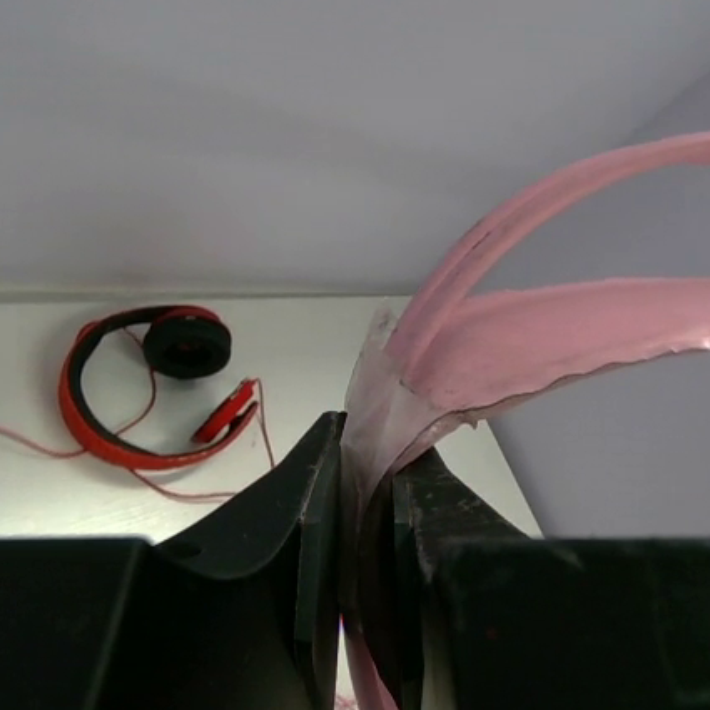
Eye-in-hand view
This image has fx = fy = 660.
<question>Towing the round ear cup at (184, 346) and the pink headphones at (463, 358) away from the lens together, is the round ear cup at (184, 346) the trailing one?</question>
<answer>No.</answer>
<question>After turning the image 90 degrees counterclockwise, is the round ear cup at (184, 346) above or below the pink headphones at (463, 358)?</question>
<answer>Below.</answer>
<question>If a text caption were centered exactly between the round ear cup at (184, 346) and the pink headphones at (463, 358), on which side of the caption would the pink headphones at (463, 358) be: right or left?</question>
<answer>Right.</answer>
